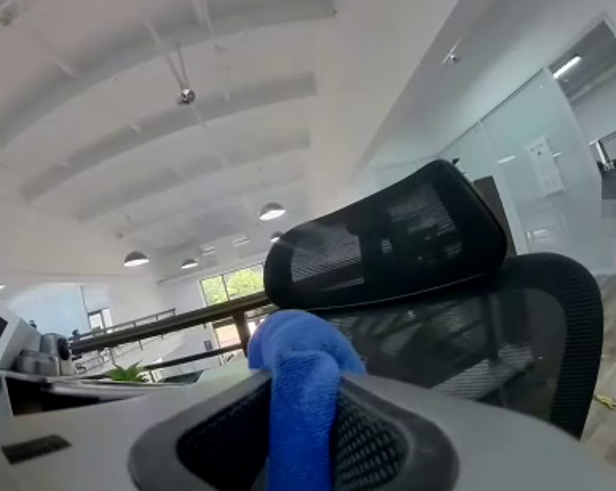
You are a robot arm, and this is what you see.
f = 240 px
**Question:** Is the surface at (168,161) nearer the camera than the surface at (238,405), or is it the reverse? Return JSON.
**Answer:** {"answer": "surface at (238,405)"}

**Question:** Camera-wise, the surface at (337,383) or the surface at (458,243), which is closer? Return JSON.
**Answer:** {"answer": "surface at (337,383)"}

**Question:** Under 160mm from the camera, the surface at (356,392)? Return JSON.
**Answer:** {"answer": true}

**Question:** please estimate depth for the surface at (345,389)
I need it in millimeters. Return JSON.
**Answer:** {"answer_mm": 82}

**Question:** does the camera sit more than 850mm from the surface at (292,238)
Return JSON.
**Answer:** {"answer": false}

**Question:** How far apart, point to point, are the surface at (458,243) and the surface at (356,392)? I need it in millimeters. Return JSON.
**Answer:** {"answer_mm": 231}

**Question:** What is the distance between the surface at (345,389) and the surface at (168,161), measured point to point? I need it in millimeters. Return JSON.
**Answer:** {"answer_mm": 4781}

